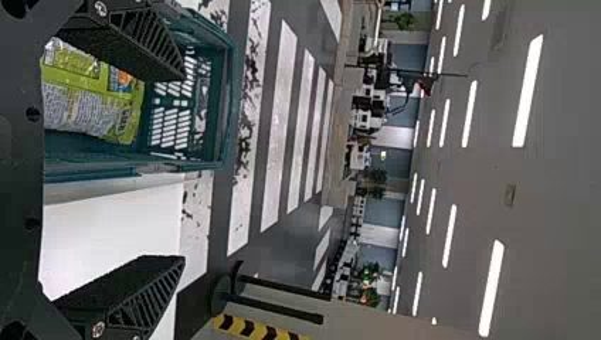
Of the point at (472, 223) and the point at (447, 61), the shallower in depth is the point at (472, 223).
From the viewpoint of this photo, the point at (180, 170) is 1.3 feet away.
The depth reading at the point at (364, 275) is 34.0 feet.
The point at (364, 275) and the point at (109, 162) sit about 35.9 feet from each other.
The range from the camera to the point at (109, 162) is 1.0 feet.
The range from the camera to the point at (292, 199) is 14.4 feet.
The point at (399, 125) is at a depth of 45.2 feet.
